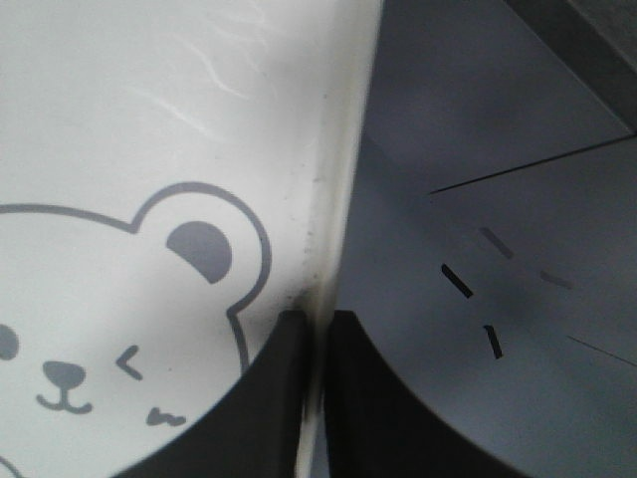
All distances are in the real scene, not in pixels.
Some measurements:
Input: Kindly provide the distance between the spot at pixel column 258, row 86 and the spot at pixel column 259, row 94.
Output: about 2 millimeters
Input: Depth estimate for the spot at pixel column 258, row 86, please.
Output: about 119 millimeters
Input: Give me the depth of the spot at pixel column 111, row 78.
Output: about 117 millimeters
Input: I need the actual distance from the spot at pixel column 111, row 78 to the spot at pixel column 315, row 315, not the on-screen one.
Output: about 75 millimeters
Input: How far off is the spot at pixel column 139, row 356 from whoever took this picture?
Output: about 133 millimeters
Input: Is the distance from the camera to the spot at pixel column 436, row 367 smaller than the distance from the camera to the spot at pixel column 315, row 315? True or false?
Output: false
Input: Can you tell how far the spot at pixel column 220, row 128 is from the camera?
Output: about 122 millimeters
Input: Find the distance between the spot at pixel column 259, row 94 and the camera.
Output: about 119 millimeters
